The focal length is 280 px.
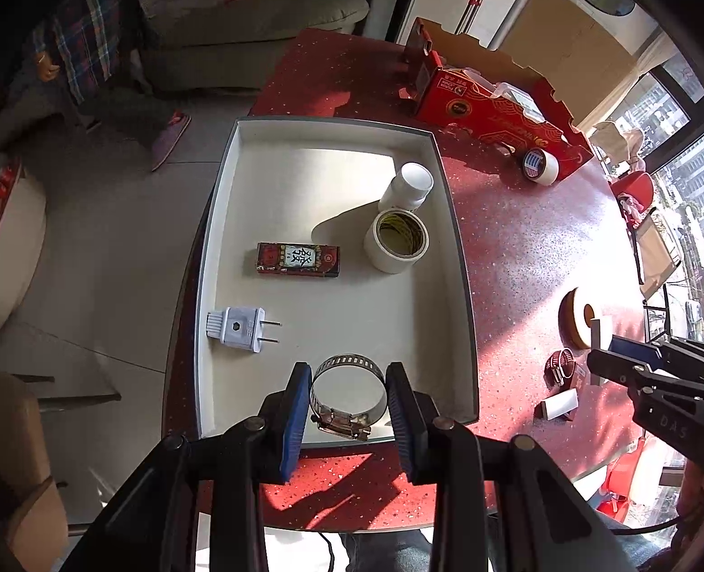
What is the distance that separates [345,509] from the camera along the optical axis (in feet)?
0.581

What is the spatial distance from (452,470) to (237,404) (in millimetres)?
179

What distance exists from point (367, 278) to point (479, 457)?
0.183m

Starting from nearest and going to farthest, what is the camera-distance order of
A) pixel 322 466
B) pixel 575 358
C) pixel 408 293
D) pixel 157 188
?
pixel 322 466 → pixel 408 293 → pixel 575 358 → pixel 157 188

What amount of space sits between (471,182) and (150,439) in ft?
3.234

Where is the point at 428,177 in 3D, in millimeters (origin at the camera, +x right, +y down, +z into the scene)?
(62, -88, 207)

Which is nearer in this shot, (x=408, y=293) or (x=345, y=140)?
(x=408, y=293)

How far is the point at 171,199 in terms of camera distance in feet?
2.609

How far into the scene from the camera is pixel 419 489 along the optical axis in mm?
192

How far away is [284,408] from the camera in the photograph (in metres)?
0.084

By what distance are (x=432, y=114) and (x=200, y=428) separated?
1.350ft

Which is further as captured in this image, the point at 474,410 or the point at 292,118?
the point at 292,118

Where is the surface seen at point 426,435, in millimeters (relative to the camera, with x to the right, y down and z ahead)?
(23, 44, 72)

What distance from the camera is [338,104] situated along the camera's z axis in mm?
303

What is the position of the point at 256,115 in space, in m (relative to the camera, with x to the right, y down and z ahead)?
(-0.115, -0.210, 0.278)

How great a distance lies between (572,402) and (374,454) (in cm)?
23.6

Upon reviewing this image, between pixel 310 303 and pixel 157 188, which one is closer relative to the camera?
pixel 310 303

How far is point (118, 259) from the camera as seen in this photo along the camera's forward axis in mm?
702

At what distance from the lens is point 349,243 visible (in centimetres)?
23.9

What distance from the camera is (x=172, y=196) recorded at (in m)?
0.799

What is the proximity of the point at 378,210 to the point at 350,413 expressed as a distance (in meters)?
0.187

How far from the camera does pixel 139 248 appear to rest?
28.65 inches

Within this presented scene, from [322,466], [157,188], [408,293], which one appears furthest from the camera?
[157,188]
